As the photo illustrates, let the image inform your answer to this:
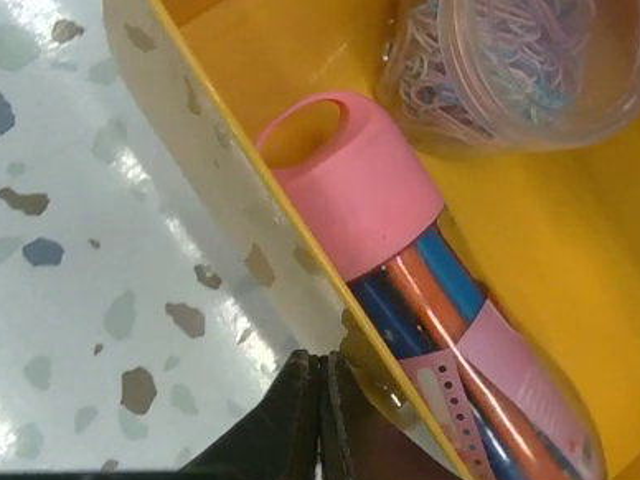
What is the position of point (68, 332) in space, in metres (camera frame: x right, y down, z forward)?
(-0.107, 0.039, 0.274)

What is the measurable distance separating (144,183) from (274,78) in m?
0.078

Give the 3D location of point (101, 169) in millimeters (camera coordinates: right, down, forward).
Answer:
(-92, -29, 275)

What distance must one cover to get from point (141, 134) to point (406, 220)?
133 mm

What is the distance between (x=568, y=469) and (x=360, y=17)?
0.586 ft

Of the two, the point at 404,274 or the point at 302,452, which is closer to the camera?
the point at 302,452

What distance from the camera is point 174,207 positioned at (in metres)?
0.284

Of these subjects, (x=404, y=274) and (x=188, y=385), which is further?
(x=188, y=385)

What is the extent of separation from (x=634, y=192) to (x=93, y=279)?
23.8 cm

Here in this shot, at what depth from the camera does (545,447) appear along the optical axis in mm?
205

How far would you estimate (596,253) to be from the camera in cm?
28.2

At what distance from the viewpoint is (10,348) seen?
0.878 feet

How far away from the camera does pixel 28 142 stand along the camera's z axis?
10.52 inches

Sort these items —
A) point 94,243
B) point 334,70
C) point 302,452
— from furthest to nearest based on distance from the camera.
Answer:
point 94,243, point 334,70, point 302,452

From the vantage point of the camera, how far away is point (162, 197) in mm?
282

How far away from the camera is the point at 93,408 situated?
0.910 ft

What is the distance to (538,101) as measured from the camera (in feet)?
0.687

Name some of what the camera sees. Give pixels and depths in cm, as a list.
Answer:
- drawer [609,261]: 28.3 cm
